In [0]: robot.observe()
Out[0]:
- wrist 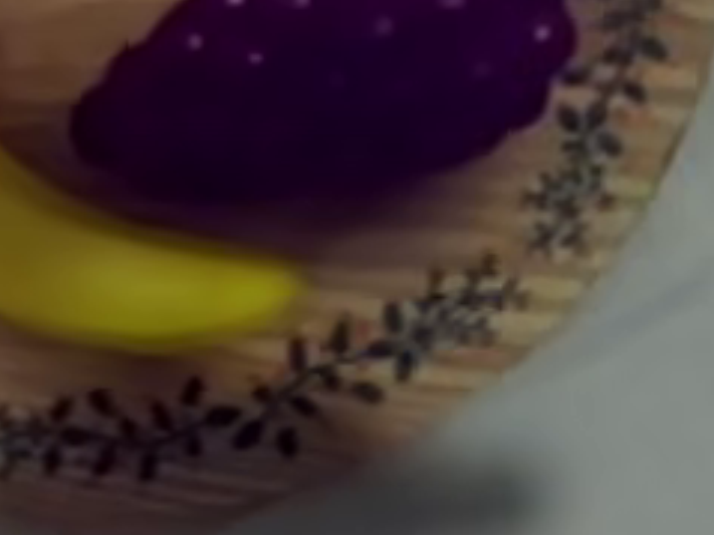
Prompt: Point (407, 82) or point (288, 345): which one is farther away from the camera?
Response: Point (288, 345)

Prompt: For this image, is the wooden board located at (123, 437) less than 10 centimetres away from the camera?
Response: No

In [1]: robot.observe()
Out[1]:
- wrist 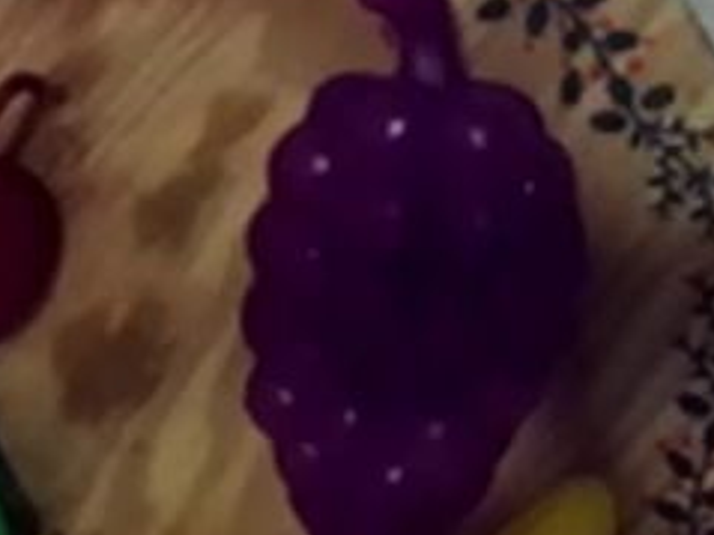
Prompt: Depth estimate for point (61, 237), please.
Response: About 29.3 centimetres

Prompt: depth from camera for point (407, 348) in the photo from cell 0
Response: About 29.0 centimetres

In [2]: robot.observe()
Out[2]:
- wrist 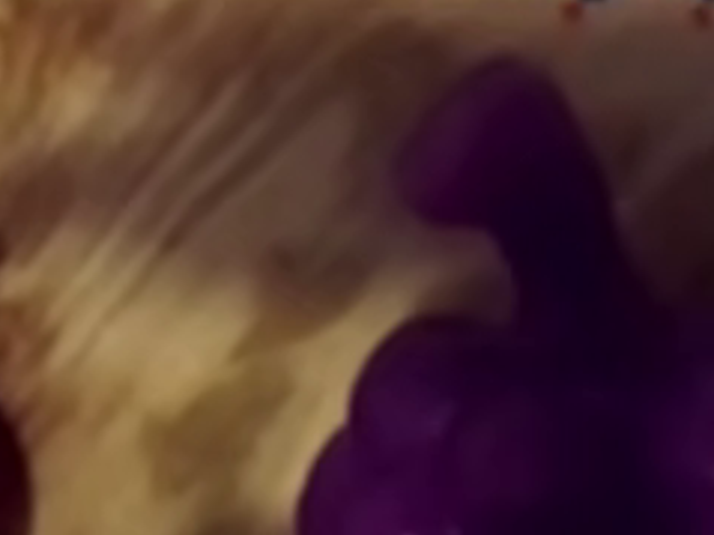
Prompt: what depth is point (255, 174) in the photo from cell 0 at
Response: About 25.7 centimetres

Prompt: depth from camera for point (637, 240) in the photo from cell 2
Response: About 13.8 centimetres

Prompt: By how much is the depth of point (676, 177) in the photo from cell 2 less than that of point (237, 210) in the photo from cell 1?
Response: 14.7 centimetres

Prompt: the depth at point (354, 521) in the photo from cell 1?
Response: About 24.5 centimetres

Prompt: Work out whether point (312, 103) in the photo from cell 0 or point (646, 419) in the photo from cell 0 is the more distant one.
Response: Point (646, 419) in the photo from cell 0

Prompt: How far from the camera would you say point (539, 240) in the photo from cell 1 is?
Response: About 22.0 centimetres

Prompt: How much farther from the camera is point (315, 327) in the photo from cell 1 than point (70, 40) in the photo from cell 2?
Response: 7.4 centimetres

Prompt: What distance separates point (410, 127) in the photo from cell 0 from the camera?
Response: About 24.7 centimetres

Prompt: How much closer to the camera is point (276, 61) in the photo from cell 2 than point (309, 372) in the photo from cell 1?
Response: 8.4 centimetres

